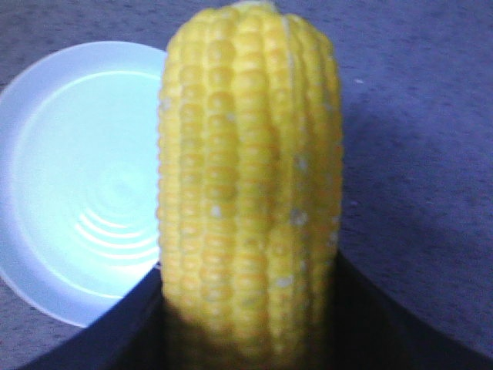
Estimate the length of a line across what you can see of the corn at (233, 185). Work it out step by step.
Actual size ~ 4.2 cm
Edge pixels: (159, 185), (340, 185)
Size in the image = 340 - 159 = 181 px
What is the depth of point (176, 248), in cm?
8.3
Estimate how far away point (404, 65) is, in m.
0.26
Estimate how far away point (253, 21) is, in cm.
8.7
